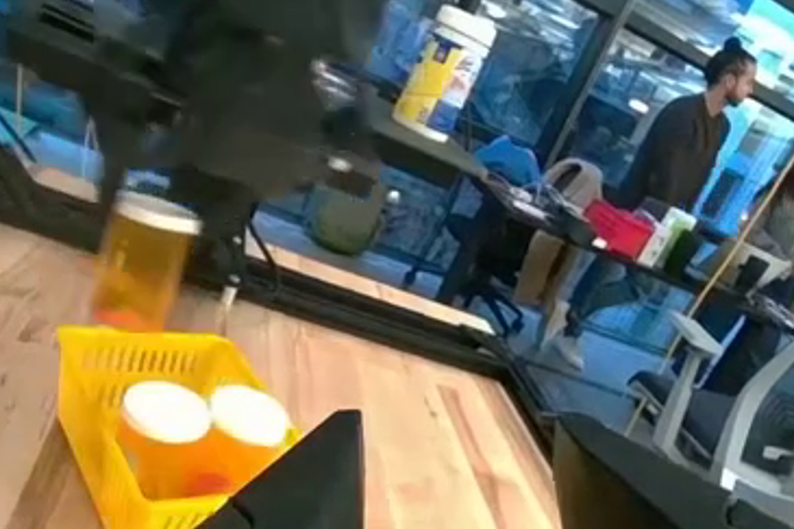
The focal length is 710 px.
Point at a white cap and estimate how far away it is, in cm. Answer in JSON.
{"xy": [164, 410], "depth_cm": 35.7}
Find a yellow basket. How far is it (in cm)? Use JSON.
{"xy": [112, 358], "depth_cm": 42.7}
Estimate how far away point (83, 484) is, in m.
0.38
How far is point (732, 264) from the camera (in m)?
2.79
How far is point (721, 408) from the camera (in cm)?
200.8
